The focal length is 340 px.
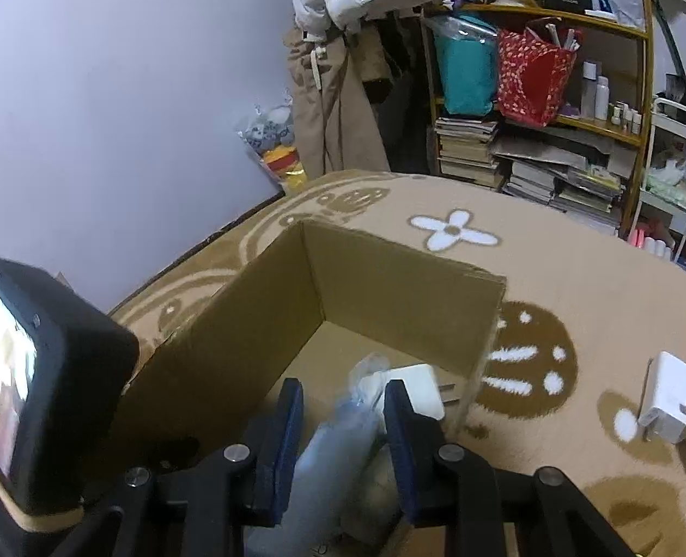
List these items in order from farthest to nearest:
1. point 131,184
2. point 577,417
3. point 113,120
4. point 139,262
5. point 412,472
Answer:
1. point 139,262
2. point 131,184
3. point 113,120
4. point 577,417
5. point 412,472

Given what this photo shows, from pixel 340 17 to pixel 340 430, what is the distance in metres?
0.870

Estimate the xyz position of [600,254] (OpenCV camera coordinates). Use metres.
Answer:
(0.304, -0.035, 0.312)

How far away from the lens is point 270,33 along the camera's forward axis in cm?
102.4

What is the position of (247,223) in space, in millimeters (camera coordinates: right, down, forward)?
(-154, -90, 524)

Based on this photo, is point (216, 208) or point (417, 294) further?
point (216, 208)

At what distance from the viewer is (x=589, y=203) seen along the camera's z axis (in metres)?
0.831

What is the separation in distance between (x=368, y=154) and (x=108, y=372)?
44.82 inches

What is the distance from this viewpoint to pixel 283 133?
3.608 feet

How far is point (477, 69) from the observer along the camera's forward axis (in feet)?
2.461

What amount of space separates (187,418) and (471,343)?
7.51 inches

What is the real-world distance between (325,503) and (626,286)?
35.8 cm

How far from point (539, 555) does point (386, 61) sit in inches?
48.17

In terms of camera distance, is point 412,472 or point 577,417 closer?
point 412,472

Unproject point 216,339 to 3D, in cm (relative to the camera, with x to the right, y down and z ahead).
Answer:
(-7.7, 3.6, 19.1)

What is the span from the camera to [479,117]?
2.958 feet

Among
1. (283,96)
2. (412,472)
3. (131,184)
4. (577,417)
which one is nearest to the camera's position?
(412,472)

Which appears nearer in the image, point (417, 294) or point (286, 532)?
point (286, 532)

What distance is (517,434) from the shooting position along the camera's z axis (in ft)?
0.638

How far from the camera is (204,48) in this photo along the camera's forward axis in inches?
35.38

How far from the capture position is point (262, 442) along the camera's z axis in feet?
0.261

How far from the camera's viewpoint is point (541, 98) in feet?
2.205

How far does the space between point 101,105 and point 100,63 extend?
146mm
